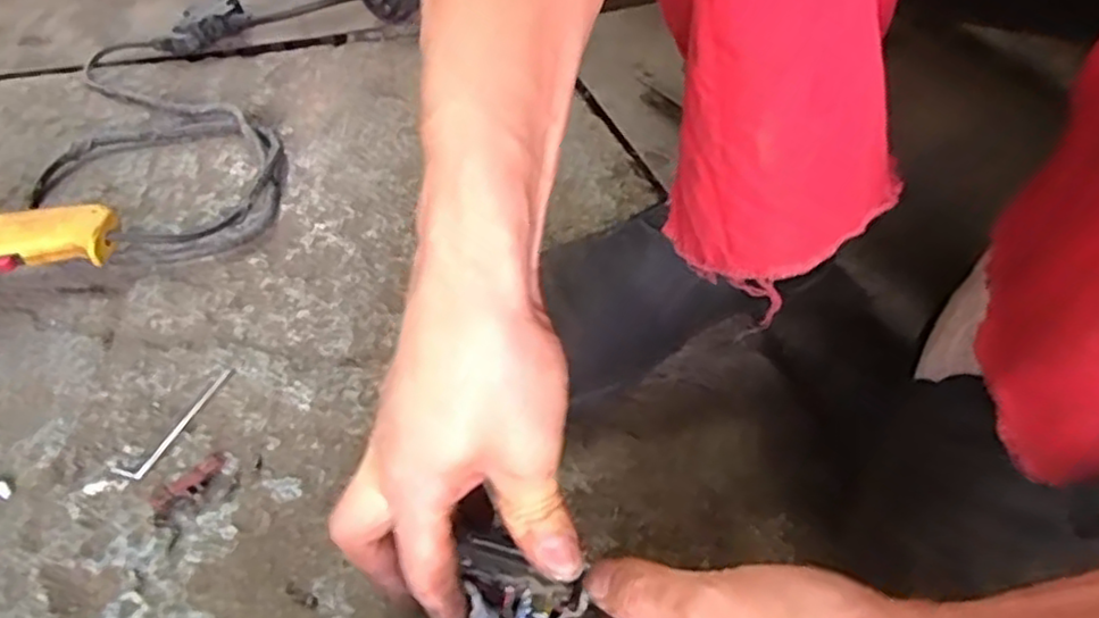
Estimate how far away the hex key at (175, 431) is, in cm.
44.2
